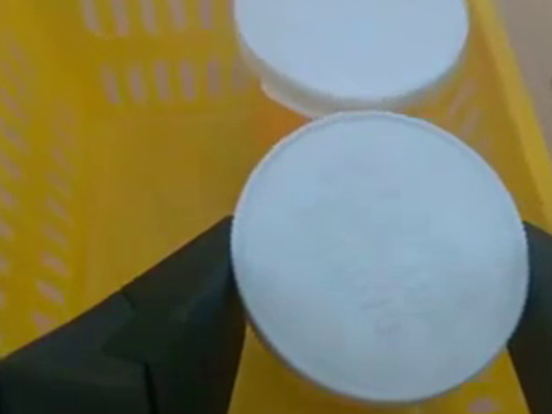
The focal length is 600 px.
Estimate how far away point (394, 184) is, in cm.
9.8
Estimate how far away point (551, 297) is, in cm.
8.3
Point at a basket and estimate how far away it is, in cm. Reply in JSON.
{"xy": [91, 153], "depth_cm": 16.5}
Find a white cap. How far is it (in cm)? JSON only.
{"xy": [381, 238], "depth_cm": 9.3}
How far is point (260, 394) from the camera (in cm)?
13.9
